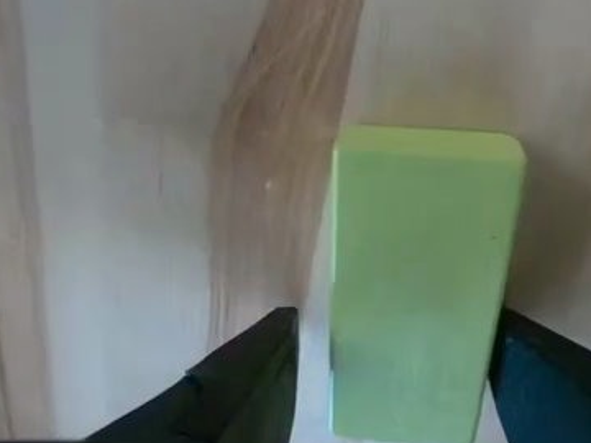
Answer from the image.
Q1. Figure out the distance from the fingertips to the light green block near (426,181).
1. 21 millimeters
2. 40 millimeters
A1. 2.

